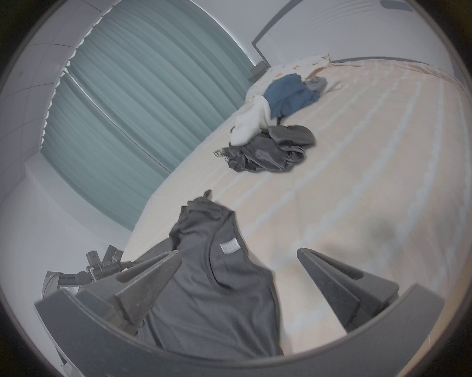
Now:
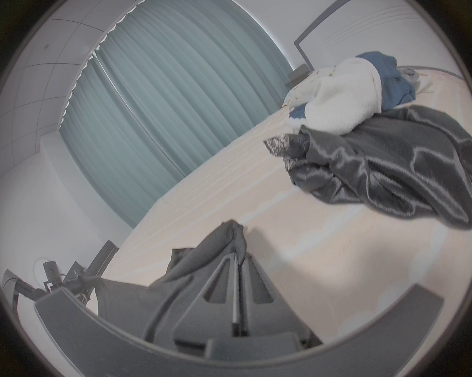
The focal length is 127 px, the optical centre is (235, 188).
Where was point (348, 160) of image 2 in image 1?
[239, 156]
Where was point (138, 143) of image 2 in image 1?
[122, 150]
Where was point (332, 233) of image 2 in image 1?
[236, 181]
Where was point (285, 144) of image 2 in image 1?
[221, 152]
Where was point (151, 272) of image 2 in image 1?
[170, 227]
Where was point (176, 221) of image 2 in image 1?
[177, 199]
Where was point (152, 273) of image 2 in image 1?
[171, 226]
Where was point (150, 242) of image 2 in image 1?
[162, 218]
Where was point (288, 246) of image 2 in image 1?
[224, 188]
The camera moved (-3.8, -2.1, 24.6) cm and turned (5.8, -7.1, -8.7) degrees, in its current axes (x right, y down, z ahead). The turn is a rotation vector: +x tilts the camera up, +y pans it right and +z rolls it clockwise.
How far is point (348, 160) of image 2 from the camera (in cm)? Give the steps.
Match in image 1: (239, 156)
Lens distortion: too large to triangulate
Depth by eye ~ 8.7 cm
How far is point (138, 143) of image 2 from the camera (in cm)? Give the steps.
Match in image 1: (122, 150)
Lens distortion: too large to triangulate
Depth by eye ~ 127.7 cm
